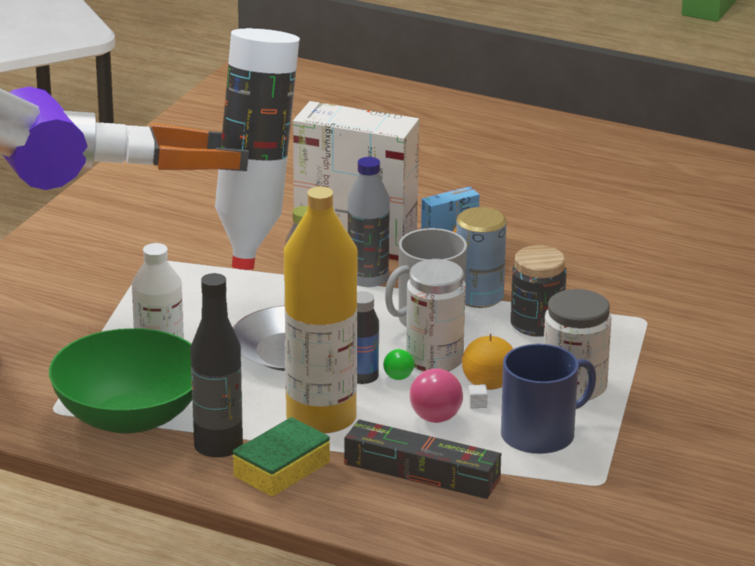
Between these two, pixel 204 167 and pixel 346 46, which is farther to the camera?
pixel 346 46

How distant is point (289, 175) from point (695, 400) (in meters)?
0.808

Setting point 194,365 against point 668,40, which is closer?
point 194,365

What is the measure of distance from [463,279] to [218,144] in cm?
37.0

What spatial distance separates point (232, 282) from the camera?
132.00 inches

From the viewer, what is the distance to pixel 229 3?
584.0 centimetres

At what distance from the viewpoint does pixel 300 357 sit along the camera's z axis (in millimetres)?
2983

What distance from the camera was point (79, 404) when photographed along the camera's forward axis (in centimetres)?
296.3

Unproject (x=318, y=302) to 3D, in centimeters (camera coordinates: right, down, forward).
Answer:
(-7.0, 2.3, 293.7)

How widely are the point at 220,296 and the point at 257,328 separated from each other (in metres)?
0.336

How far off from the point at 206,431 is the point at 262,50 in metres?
0.510

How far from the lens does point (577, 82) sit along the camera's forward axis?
3.791 metres

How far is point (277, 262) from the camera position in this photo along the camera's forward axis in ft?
11.163

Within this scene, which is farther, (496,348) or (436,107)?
(436,107)

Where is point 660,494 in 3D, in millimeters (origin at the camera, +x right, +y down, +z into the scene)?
(335, 250, 2923)

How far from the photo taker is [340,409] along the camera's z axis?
3020mm

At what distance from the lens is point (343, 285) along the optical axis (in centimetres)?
293.7
